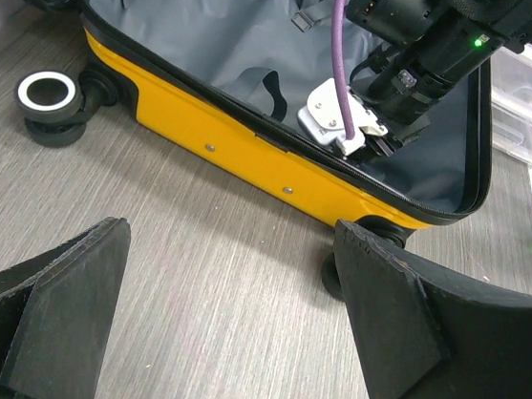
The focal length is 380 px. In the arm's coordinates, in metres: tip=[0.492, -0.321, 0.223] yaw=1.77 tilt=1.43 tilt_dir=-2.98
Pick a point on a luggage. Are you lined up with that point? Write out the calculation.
Luggage: at (219, 140)
Going straight down, the gripper lands at: (165, 322)
Error right in the image ≈ 0.029 m
Error up in the image ≈ 0.151 m
Image right, in the arm's axes = (cos(yaw), sin(yaw)) = (cos(1.77), sin(1.77)) = (-0.198, 0.980)
Image up, in the arm's axes = (-sin(yaw), cos(yaw)) = (-0.980, -0.198)
Move = error right × image right + error up × image up = 0.029 × (-0.198, 0.980) + 0.151 × (-0.980, -0.198) = (-0.154, -0.001) m
Target = tip + move = (0.492, -0.321) + (-0.154, -0.001) = (0.338, -0.322) m
Length of the move = √((-0.154)² + (-0.001)²) = 0.154 m
Lined up (within 0.02 m)? 0.154 ≥ 0.02, so no
